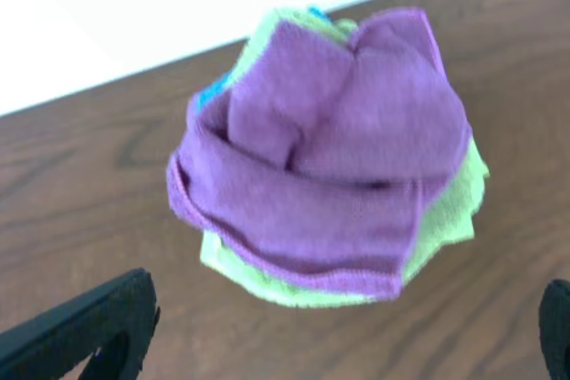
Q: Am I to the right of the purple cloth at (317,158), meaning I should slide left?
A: yes
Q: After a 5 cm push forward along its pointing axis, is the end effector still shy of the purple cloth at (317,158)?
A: yes
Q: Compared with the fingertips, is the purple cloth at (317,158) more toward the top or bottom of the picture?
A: top
